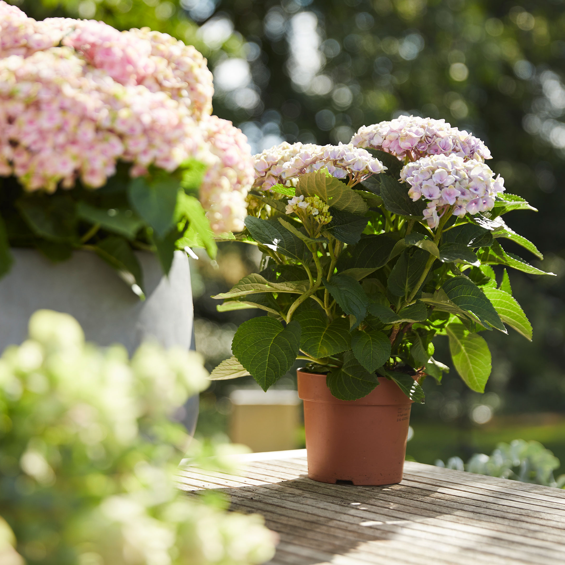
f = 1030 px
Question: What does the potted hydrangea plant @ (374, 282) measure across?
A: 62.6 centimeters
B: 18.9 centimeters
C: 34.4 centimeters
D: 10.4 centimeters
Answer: C

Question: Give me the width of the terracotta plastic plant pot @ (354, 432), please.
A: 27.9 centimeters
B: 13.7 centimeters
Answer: B

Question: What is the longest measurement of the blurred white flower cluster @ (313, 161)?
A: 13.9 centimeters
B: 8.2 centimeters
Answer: A

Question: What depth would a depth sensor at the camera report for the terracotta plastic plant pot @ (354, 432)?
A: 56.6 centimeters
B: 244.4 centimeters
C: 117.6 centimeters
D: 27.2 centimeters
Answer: C

